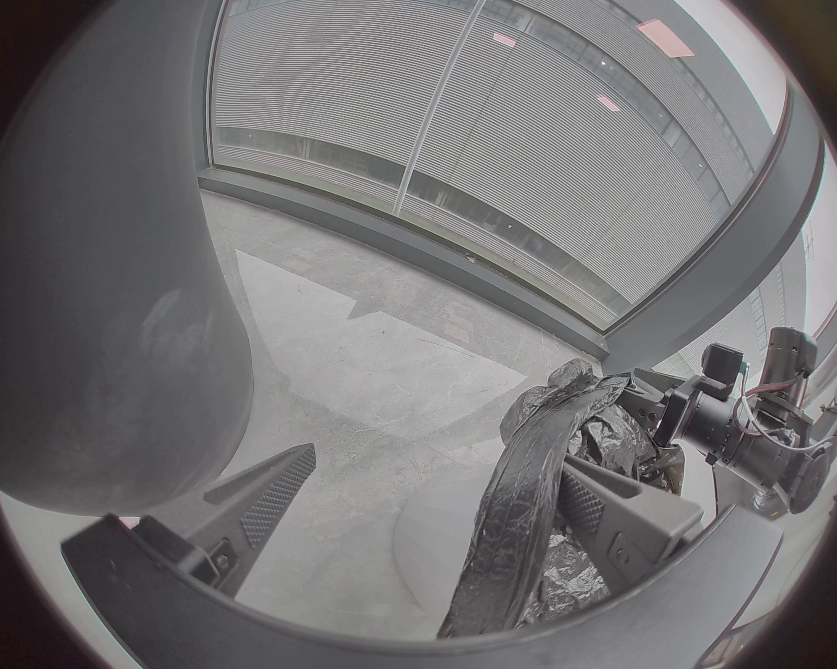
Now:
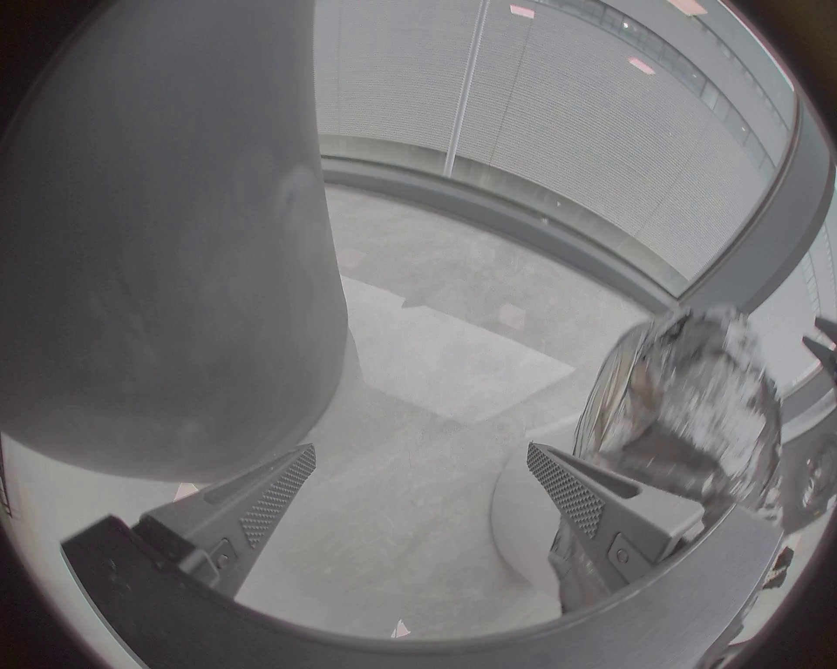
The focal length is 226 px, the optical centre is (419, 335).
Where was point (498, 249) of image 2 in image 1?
[421, 287]
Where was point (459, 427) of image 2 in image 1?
[358, 470]
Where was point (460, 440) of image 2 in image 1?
[358, 481]
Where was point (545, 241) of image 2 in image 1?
[470, 280]
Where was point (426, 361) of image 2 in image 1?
[331, 406]
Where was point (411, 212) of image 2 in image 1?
[340, 245]
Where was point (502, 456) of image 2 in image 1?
[400, 496]
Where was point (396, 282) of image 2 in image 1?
[311, 323]
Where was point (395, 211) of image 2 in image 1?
[324, 243]
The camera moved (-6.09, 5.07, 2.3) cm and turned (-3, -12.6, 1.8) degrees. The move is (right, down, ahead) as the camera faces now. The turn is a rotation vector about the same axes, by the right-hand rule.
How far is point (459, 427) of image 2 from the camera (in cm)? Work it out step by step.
Match in image 1: (358, 470)
Lens distortion: too large to triangulate
Estimated depth ≈ 25.4 cm
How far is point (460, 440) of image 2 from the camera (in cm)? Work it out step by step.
Match in image 1: (358, 481)
Lens distortion: too large to triangulate
Estimated depth ≈ 24.7 cm
